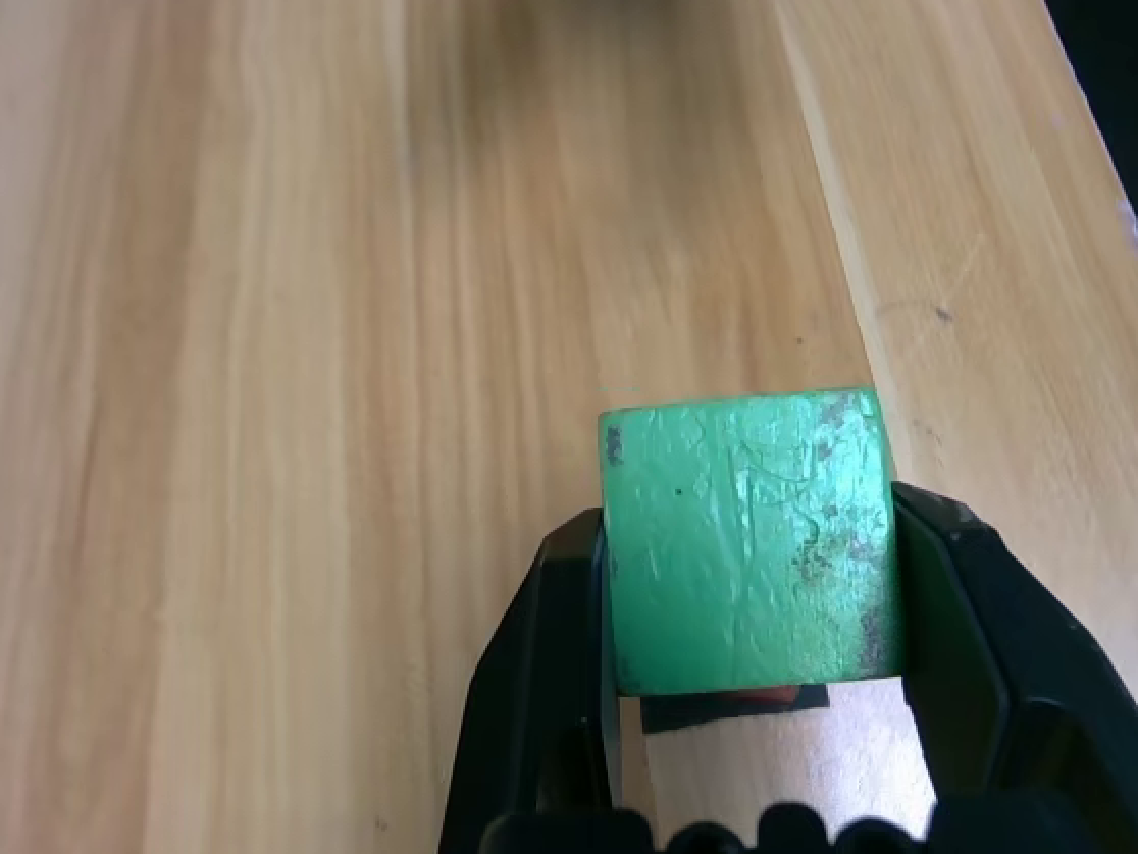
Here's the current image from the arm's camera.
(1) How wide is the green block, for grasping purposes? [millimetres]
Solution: My estimate is 38 mm.
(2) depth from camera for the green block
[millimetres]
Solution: About 111 mm.
